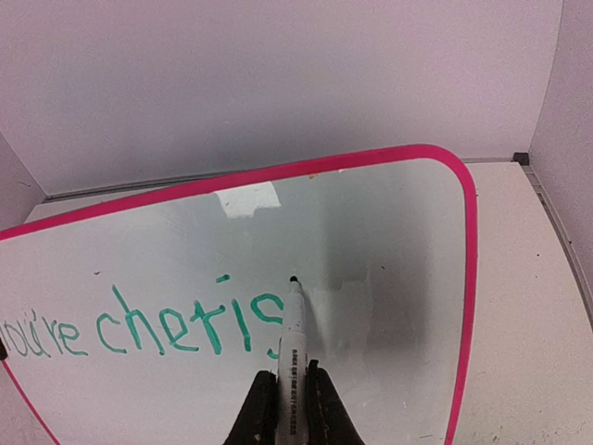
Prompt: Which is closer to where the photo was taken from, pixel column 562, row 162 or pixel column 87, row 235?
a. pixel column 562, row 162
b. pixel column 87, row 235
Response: b

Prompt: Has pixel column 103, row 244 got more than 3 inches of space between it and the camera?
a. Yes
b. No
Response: a

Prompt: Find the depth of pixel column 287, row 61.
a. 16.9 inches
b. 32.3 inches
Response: a

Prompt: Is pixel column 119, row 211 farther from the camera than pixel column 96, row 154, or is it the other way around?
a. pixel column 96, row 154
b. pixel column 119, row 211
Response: a

